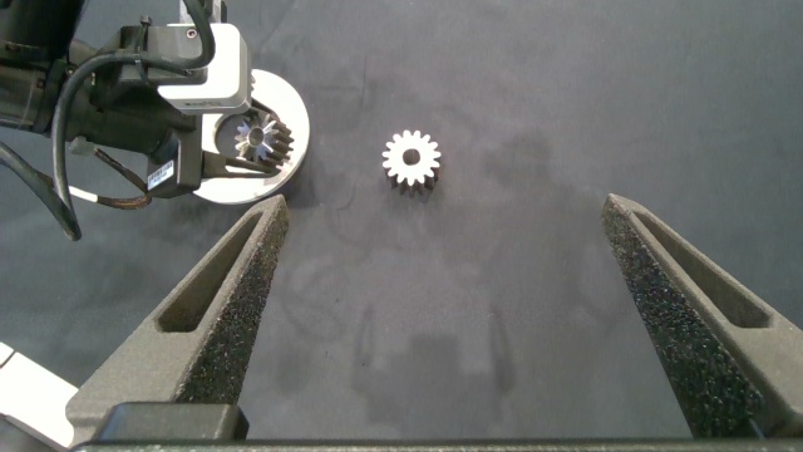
**How far does the camera sit from the small gear near [410, 163], in centimetres?**
36.5 cm

**Would the small gear near [410, 163] make it through a 9 cm-wide passage? Write 1 for yes and 0 for no.**
1

**Distance from the small gear near [410, 163] to the white disc near [274, 92], in centimetres?**
15.4 cm

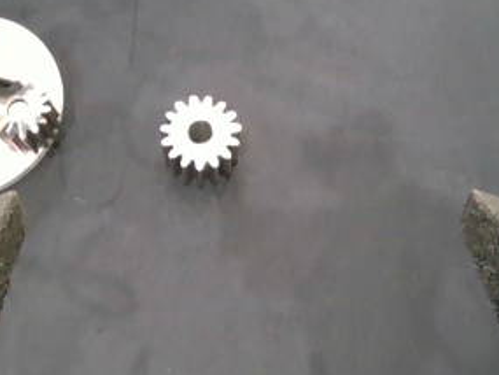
**How far does the camera sit from the small gear near [200, 130], in centimetres?**
36.1 cm

